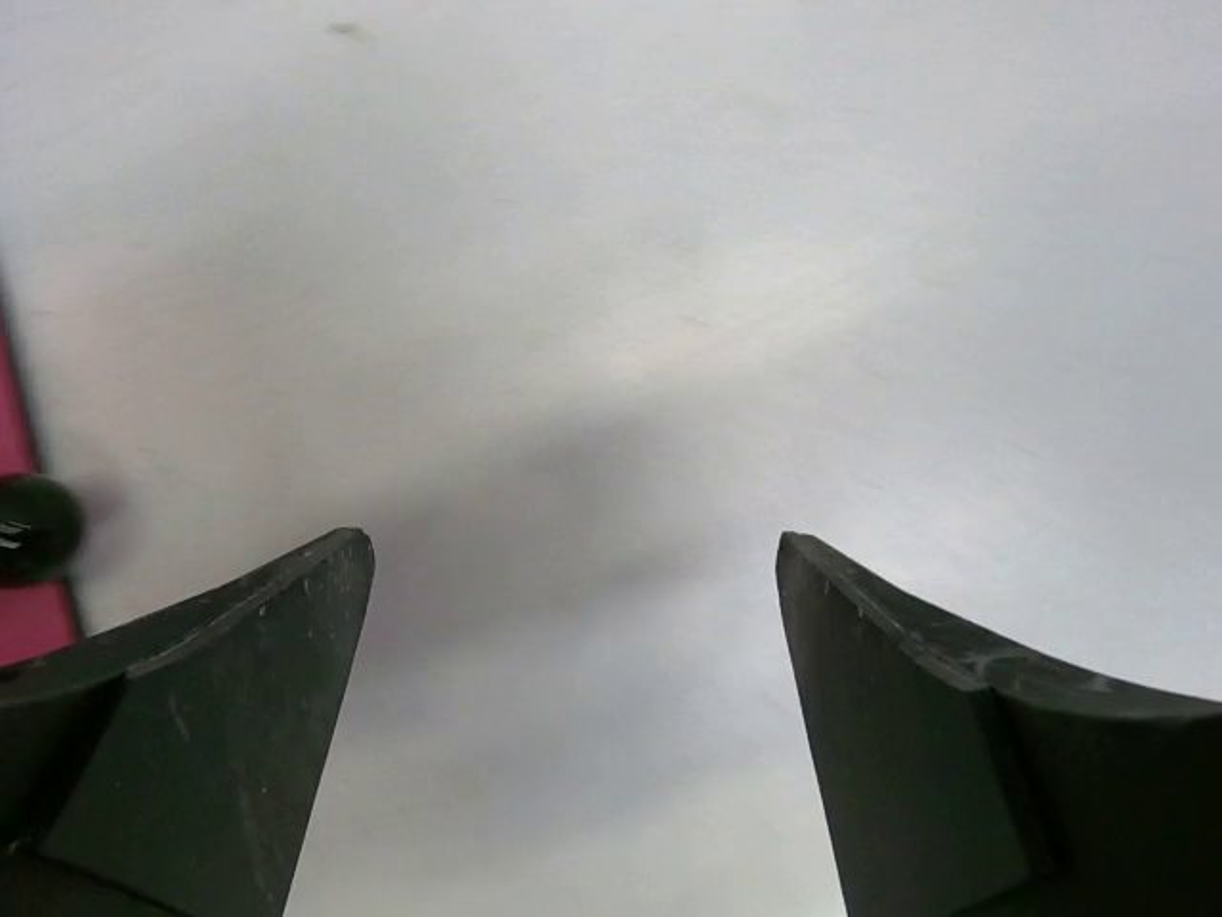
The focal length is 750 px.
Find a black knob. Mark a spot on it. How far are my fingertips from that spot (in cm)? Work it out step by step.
Where the fingertips would meet: pixel (569, 550), depth ≈ 14.9 cm
Black knob: pixel (41, 511), depth ≈ 19.7 cm
Forward = object depth - fingertip depth = 19.7 - 14.9 = 4.8 cm
Right of the fingertips ≈ -14.2 cm
Down from the fingertips ≈ -0.5 cm
Straight-line distance = √(forward² + right² + down²) = √(4.8² + (-14.2)² + (-0.5)²) = 15.0 cm
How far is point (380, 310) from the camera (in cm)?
22.0
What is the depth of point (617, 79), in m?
0.214
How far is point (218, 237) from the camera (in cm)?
21.9
